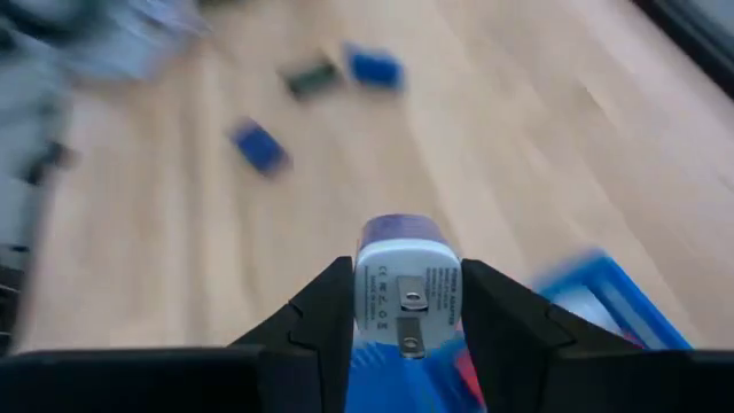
Operator: How far off is the point at (137,257) from the point at (5,69)? Report lengths in mm. Leave out the unit.
Robot: 453
Operator: How far off is the point at (210,139) from the point at (335,291)? Report lengths in mm. Leave out the unit.
Robot: 402
Operator: How far off is the point at (132,333) from the point at (396,16)? Report lengths in mm. Leave out the unit.
Robot: 467
Operator: Which lies at a shorter distance from the camera: the point at (210,139) or the point at (132,333)?
Robot: point at (132,333)
Operator: What's farther from the viewpoint: the point at (335,291) or the point at (297,31)?
Robot: point at (297,31)
Operator: Would the point at (396,16) be farther from the viewpoint than the point at (137,257)?
Robot: yes
Operator: I'd like the distance from the camera to the point at (5,69). Report lengths in mm. Leave out the unit.
Robot: 557
